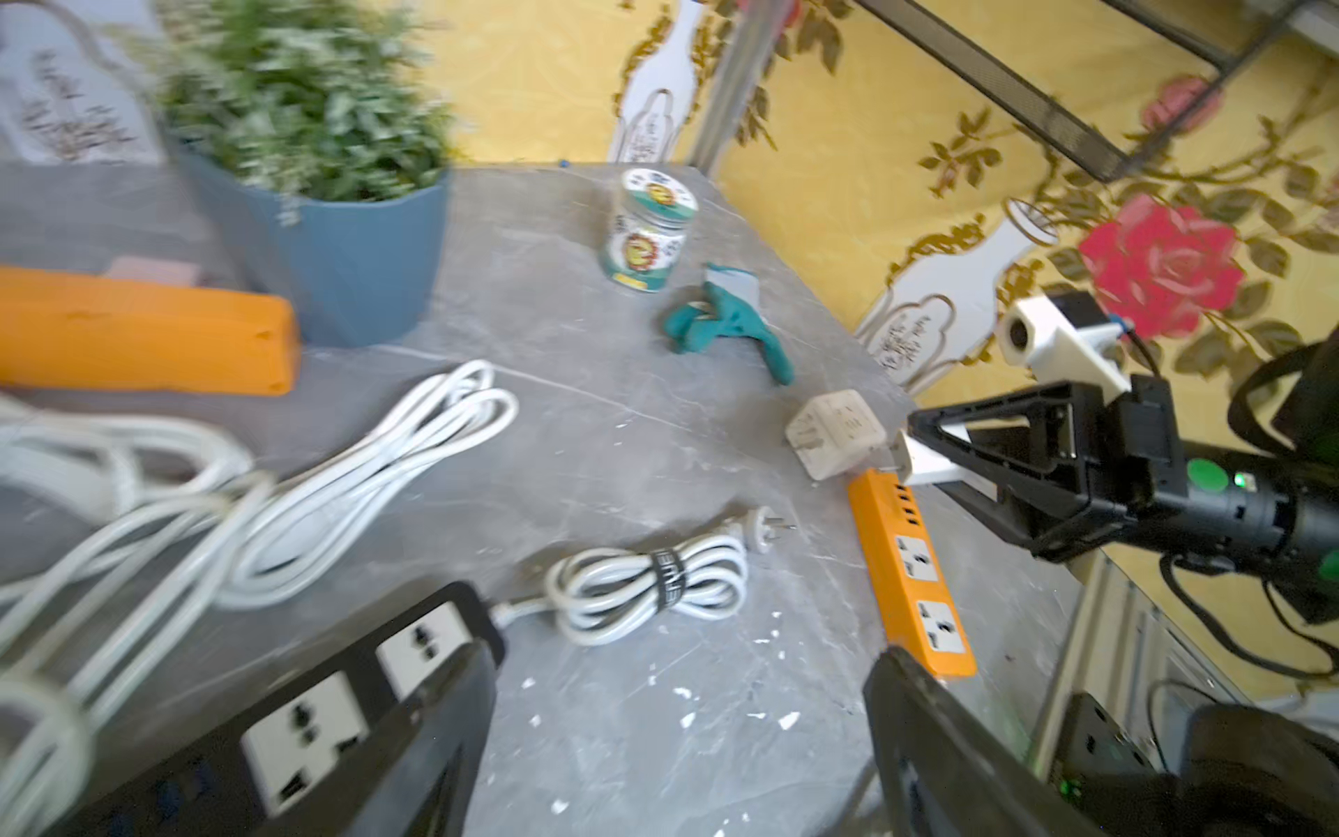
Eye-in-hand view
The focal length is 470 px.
If the box drawn around the black power strip @ (312,724) is expanded until it covers the white plug too, which vertical edge of the box stays where it was, the right or left one?
=> Left.
Suppose the white plug stays put and the black power strip @ (312,724) is blown away from it. Would the black power strip @ (312,724) drift to the right in the photo?
=> No.
Swinging the camera right or left: which one points it more at the orange power strip @ (920,573)?
=> Right.
In a top-to-bottom list of what's in the photo, would the white plug be placed after the black power strip @ (312,724)?
=> No.
Would taping a card over the right half of the image leave the orange power strip @ (920,573) mostly uncovered?
=> No.
With y pointing up, when moving the mouse from the cream adapter cube @ (833,434) to the orange power strip @ (920,573), is the vertical offset negative or positive?
=> Negative.
